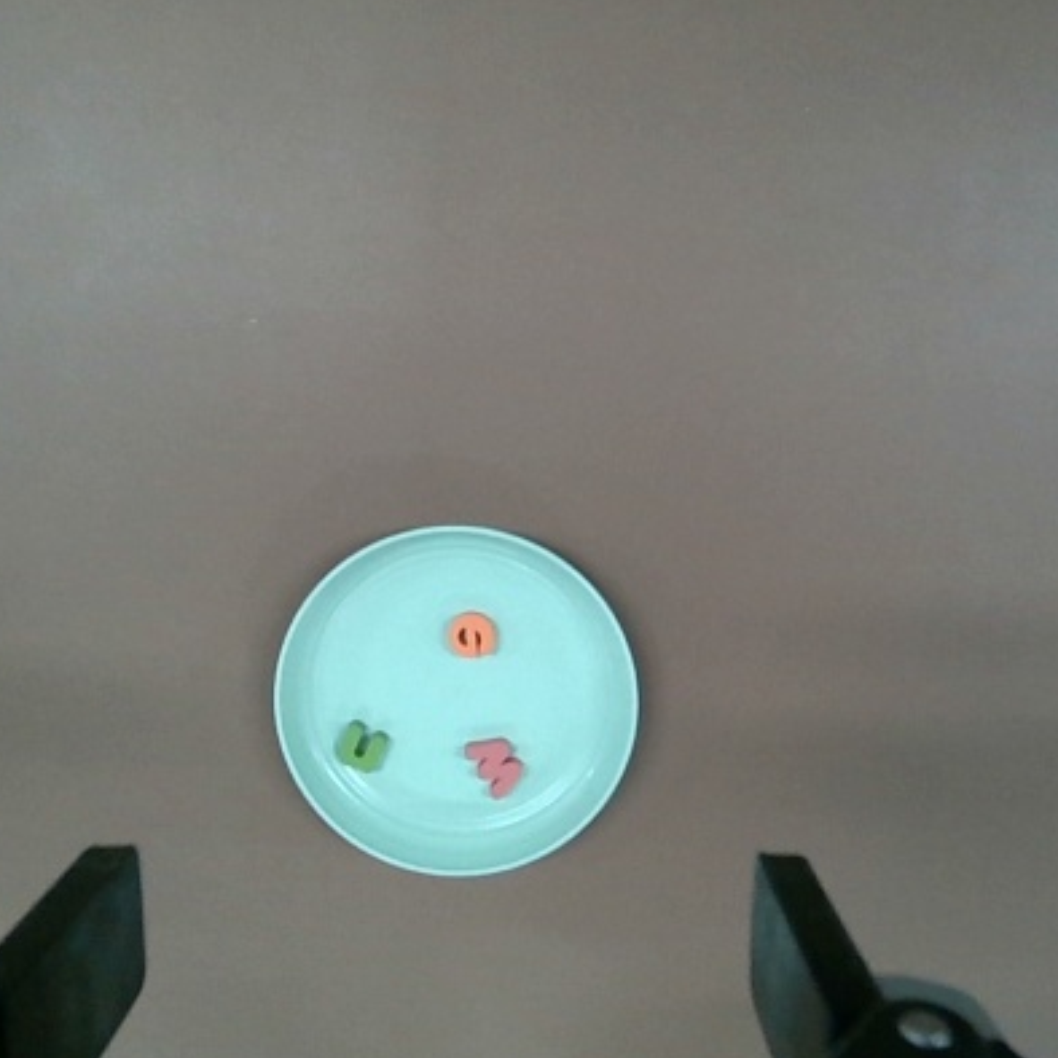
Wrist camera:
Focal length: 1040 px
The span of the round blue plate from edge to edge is 199 mm.
